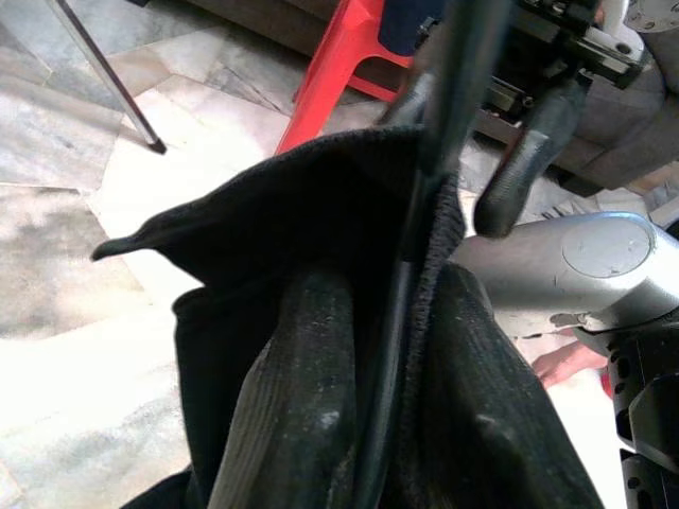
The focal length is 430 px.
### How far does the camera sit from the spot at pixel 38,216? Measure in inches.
29.6 in

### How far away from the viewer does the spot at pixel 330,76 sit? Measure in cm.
81.0 cm

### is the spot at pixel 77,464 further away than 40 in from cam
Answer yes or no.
no

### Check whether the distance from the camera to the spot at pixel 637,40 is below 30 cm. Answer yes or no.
yes

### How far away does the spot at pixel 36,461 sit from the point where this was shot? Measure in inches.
23.2 in

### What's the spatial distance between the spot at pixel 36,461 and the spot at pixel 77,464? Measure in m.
0.051 m

